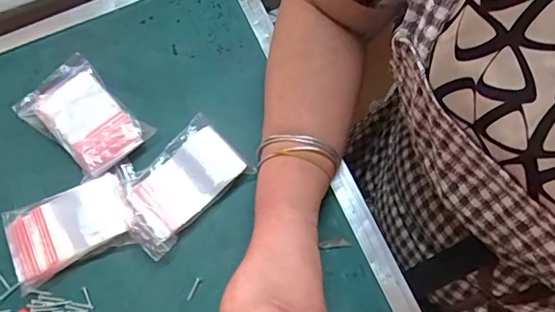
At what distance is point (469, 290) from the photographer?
409mm

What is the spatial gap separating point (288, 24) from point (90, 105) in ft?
0.62

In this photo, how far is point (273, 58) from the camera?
0.40m

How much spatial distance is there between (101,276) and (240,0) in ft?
0.93

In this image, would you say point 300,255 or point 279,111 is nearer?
point 300,255

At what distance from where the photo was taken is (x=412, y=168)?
16.24 inches

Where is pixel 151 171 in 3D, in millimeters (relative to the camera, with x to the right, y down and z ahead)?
(-107, 13, 409)

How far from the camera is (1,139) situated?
441 mm

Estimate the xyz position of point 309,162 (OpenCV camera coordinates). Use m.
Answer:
(0.024, 0.005, 0.358)

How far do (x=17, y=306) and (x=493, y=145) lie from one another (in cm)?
37.4

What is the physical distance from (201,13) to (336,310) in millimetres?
304

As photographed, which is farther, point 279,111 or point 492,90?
point 279,111

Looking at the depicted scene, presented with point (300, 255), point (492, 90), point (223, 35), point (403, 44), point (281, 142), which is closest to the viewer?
point (492, 90)

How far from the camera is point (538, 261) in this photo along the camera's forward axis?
0.29 m

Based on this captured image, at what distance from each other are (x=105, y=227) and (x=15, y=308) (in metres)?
0.10

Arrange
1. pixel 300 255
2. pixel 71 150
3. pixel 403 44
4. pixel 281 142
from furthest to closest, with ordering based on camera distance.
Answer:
1. pixel 71 150
2. pixel 281 142
3. pixel 300 255
4. pixel 403 44

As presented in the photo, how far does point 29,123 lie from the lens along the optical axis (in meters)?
0.44

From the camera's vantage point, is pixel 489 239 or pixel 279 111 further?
pixel 279 111

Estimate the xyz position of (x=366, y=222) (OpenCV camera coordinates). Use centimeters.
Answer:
(7.5, 5.6, 40.3)

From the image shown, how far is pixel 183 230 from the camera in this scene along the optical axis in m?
0.40

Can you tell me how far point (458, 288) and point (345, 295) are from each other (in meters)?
0.10

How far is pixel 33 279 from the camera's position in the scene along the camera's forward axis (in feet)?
1.26

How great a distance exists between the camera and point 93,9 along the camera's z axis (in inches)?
18.76
